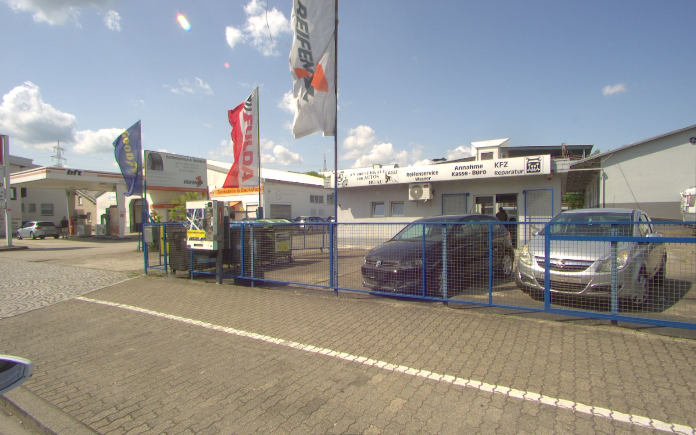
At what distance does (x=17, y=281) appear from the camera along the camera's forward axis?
857cm

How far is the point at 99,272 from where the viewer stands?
993cm

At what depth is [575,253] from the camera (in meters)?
5.00

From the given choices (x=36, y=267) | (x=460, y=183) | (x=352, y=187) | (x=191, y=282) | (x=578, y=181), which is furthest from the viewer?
(x=578, y=181)

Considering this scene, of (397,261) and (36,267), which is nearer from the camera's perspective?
(397,261)

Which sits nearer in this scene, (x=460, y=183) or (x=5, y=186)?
(x=460, y=183)

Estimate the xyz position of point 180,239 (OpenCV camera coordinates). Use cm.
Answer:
(-412, 36, 873)

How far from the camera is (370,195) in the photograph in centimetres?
1647

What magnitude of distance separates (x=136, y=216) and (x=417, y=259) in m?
44.6

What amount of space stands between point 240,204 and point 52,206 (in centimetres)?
3623

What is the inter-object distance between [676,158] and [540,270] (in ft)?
95.4

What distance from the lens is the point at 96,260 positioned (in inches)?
506

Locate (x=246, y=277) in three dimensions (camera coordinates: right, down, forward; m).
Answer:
(-2.19, 1.10, 7.65)

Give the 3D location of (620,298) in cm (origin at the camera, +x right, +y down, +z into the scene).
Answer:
(322, 84, 420)

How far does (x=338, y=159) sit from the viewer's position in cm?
639

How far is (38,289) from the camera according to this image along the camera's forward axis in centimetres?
763

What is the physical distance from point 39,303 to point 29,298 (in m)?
0.72

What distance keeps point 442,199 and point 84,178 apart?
25442 mm

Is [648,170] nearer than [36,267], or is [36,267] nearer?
[36,267]

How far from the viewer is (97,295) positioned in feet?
23.0

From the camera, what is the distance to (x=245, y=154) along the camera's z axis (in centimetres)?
1307

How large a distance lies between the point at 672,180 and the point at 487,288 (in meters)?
28.1

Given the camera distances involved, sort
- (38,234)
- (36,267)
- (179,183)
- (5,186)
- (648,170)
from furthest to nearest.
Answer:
(38,234)
(648,170)
(5,186)
(36,267)
(179,183)
